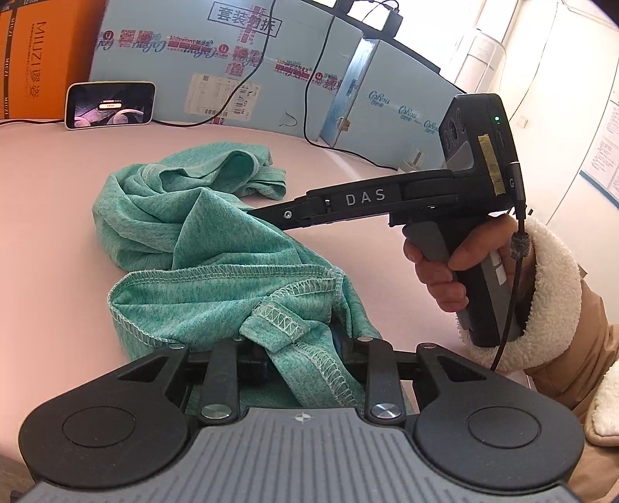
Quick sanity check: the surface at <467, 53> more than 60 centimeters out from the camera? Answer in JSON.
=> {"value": true}
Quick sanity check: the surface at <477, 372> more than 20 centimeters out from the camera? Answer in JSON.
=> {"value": false}
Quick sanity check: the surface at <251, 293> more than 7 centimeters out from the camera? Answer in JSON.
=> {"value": true}
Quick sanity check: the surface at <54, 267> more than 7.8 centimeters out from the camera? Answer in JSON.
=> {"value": true}
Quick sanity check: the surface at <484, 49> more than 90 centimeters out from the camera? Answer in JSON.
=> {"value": true}
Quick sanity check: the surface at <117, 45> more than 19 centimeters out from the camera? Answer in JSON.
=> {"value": true}
